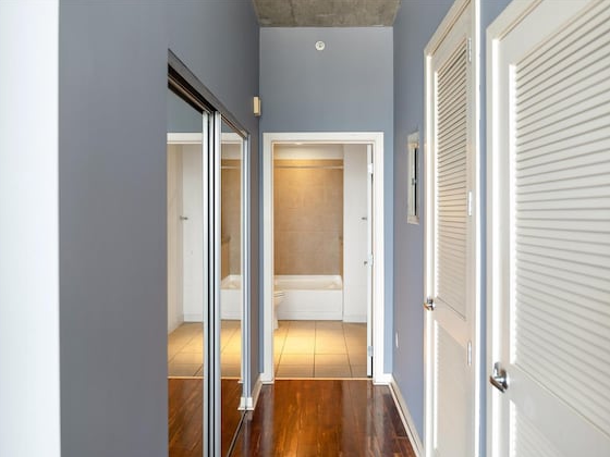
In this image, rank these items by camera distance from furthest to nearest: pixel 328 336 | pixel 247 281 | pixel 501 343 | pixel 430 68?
pixel 328 336 → pixel 247 281 → pixel 430 68 → pixel 501 343

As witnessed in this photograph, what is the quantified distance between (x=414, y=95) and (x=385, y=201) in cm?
114

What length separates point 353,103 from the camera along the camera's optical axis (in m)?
4.07

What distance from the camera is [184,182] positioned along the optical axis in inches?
76.6

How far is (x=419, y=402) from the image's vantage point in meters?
2.88

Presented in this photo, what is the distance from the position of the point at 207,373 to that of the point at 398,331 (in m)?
1.85

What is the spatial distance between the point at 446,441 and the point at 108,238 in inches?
73.7

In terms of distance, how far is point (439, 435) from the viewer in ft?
7.93

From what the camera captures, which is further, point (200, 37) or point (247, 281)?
point (247, 281)

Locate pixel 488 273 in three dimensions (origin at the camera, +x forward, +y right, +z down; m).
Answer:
(1.65, 0.62, 0.15)

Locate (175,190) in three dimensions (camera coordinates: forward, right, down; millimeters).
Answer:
(1809, -474, -138)

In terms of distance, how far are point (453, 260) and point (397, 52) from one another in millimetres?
2264

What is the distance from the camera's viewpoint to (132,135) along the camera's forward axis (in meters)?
1.29

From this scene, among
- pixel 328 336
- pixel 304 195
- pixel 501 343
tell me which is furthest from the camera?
pixel 304 195

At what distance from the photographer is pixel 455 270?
2.12 meters

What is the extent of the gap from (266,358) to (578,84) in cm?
343

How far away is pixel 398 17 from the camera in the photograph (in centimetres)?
375

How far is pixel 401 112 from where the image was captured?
3.59m

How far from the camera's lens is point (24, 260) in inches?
35.6

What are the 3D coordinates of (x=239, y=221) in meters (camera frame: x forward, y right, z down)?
(3.25, -0.44, -0.05)

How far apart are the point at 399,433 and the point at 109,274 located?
259 cm

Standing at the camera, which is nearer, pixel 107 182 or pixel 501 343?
pixel 107 182

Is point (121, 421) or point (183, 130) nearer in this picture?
point (121, 421)
